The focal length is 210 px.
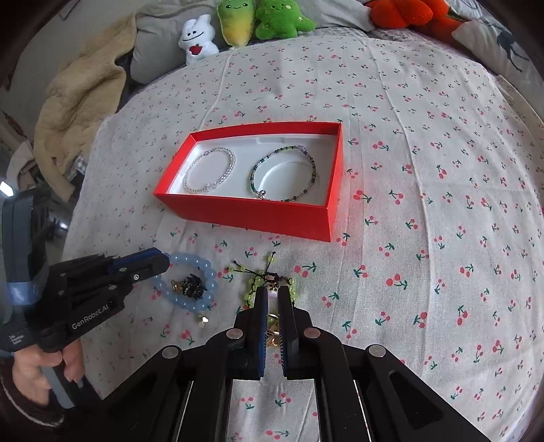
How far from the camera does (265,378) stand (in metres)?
0.14

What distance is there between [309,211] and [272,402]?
0.15 metres

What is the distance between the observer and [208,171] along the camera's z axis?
0.691 ft

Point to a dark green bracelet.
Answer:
(283, 173)

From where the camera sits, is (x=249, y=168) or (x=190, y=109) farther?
(x=190, y=109)

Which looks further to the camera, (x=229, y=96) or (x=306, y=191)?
(x=229, y=96)

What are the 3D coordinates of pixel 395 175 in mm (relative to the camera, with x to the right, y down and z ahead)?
(125, -65, 182)

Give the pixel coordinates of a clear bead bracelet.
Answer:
(210,169)

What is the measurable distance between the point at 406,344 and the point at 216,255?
0.635 ft

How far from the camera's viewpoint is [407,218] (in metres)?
0.16

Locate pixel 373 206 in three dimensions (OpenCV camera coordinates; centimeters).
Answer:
(9.3, -3.1, 17.7)

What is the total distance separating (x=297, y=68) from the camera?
274 millimetres

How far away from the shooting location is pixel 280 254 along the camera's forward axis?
0.19m

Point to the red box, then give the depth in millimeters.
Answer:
(244, 213), 172 millimeters

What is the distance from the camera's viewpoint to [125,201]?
283 millimetres

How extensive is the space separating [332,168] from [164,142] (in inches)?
12.42

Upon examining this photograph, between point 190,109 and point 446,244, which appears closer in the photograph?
point 446,244

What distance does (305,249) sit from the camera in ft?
0.59

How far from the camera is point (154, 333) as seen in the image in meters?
0.19
